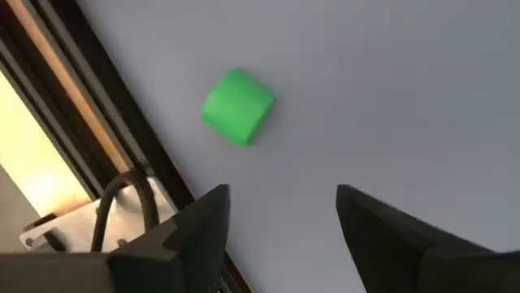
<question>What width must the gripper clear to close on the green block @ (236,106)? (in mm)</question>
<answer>36mm</answer>
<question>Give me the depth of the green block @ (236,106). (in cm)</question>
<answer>15cm</answer>
